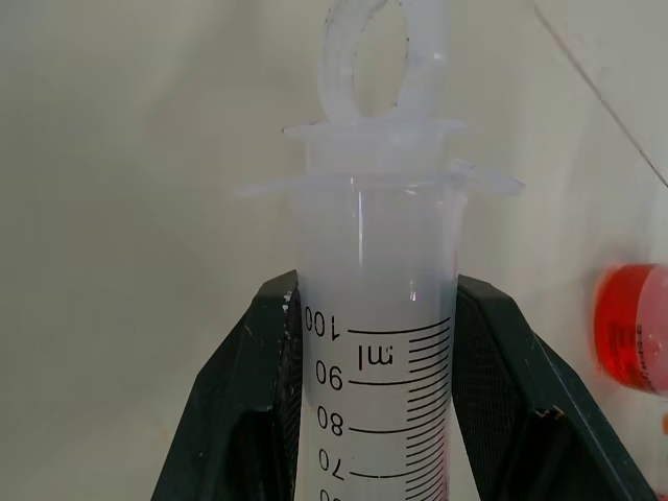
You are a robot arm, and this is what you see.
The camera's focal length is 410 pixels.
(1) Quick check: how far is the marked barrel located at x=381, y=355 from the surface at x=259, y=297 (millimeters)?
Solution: Approximately 26 millimeters
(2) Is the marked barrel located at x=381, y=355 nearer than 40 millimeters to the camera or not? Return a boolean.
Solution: False
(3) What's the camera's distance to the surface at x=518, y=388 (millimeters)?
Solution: Approximately 61 millimeters
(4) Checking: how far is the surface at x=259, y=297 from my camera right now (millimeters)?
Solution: Approximately 77 millimeters
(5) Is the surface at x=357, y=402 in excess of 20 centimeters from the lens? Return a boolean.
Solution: False
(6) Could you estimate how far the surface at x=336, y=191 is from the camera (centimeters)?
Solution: Approximately 7.6 centimeters
